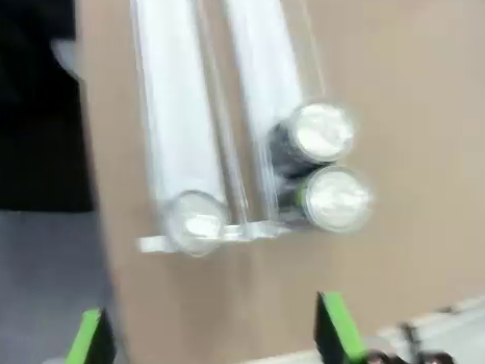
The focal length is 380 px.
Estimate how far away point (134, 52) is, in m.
0.45
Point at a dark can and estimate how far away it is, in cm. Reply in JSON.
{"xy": [315, 136], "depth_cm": 29.5}
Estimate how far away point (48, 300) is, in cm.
133.1
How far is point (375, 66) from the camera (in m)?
0.45
